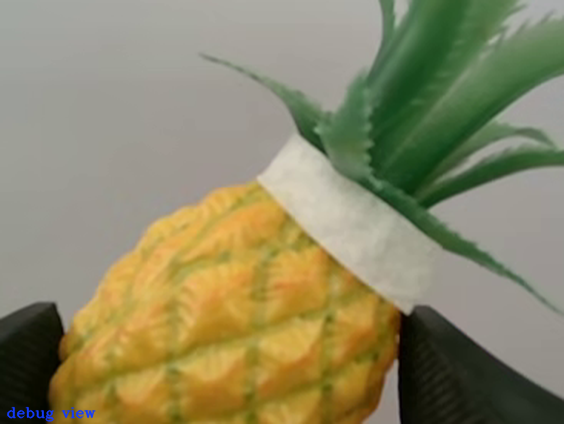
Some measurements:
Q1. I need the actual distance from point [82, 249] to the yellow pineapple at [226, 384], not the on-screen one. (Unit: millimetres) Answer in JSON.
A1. {"answer_mm": 211}

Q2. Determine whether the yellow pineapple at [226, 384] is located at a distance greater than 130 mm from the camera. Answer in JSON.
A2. {"answer": false}

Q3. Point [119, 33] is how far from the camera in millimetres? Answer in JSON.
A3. {"answer_mm": 235}

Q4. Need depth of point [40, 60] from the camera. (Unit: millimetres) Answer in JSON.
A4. {"answer_mm": 242}

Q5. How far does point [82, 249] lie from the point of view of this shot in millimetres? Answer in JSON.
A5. {"answer_mm": 284}

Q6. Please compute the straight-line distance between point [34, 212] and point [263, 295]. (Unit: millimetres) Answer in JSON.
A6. {"answer_mm": 212}

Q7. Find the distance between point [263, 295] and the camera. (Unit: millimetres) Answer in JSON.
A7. {"answer_mm": 95}

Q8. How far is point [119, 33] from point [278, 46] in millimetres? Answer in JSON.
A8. {"answer_mm": 64}

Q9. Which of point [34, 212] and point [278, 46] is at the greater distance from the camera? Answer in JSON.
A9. {"answer": "point [34, 212]"}

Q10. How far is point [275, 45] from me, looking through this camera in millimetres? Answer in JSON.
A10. {"answer_mm": 235}

